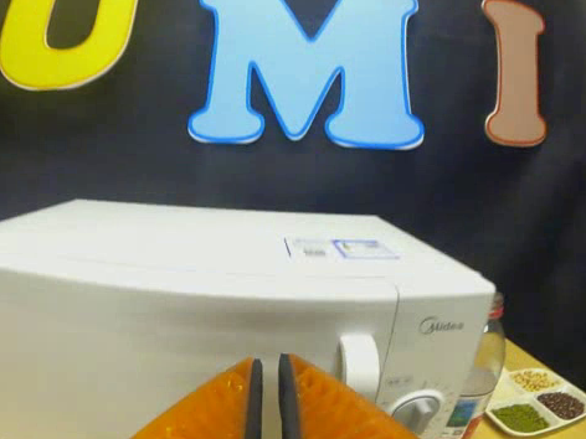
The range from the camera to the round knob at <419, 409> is 24.9 centimetres.
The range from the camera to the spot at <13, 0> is 50.7 centimetres.
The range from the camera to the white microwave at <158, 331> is 22.4 centimetres.
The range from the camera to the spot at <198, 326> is 22.5 centimetres.
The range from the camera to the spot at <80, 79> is 54.3 centimetres.
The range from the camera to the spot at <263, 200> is 58.6 centimetres.
